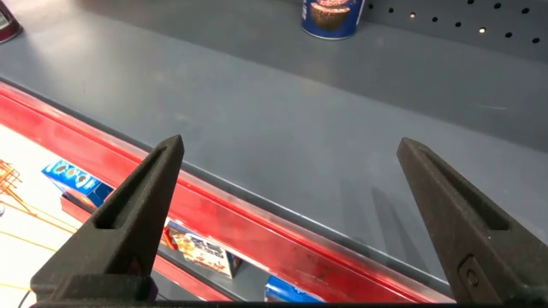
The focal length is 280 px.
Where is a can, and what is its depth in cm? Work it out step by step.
Location: (331, 16)
Endpoints: (303, 19), (359, 19)
Span in the image = 359 - 303 = 56 px
Physical span ≈ 5.9 cm
Distance = focal length * physical span / span in the image = 280 * 5.9 / 56 = 29.5 cm
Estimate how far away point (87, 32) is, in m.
0.295
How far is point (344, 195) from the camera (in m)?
0.172
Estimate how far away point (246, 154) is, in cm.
19.3
